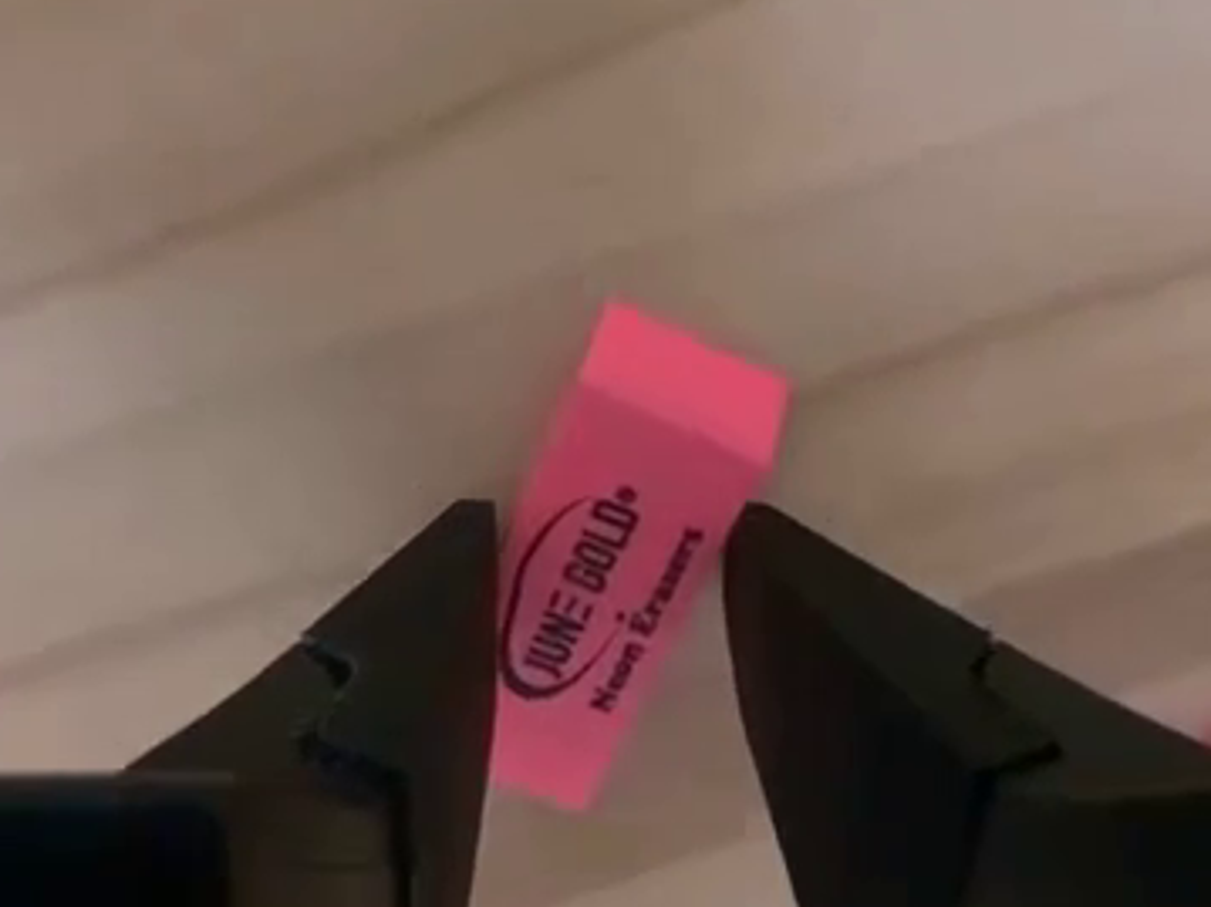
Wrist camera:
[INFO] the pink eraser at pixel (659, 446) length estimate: 46 mm
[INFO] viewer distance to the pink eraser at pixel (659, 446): 97 mm
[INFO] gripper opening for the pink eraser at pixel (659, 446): 18 mm
